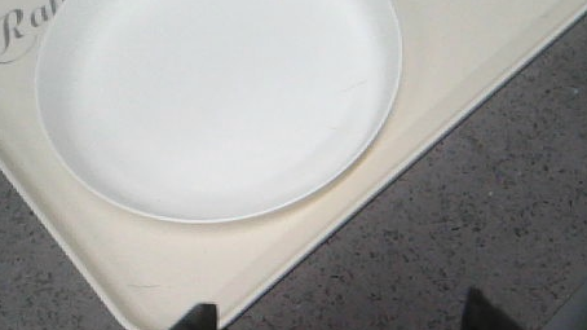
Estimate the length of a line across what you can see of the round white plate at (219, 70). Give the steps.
True size ≈ 18.4 cm
Edges: (36, 72), (400, 72)
Apparent size = 400 - 36 = 364 px
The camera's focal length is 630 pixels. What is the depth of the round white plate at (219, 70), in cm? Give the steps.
Distance from the camera = focal length × true size / apparent size = 630 × 18.4 / 364 = 31.8 cm
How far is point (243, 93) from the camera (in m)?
0.33
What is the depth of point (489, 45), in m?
0.34
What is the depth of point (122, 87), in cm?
33.5
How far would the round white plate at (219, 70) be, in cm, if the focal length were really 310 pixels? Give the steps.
Distance from the camera = focal length × true size / apparent size = 310 × 18.4 / 364 = 15.7 cm
